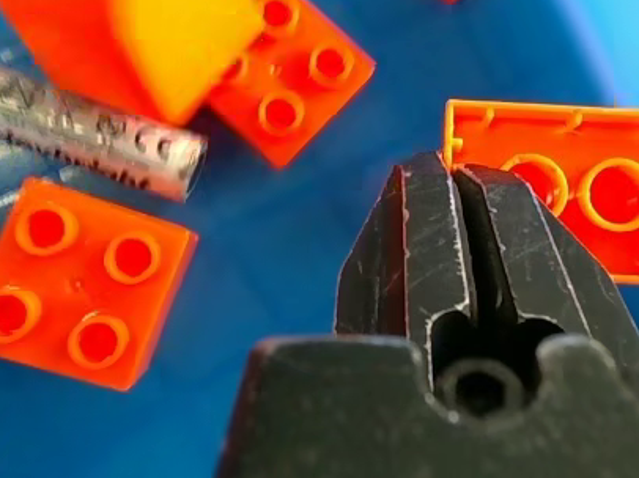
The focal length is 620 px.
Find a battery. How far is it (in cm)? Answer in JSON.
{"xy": [140, 153], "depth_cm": 12.4}
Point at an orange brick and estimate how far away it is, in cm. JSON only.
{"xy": [77, 283], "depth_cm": 11.5}
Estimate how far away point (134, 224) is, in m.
0.118
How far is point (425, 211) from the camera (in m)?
0.078
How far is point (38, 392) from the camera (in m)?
0.117
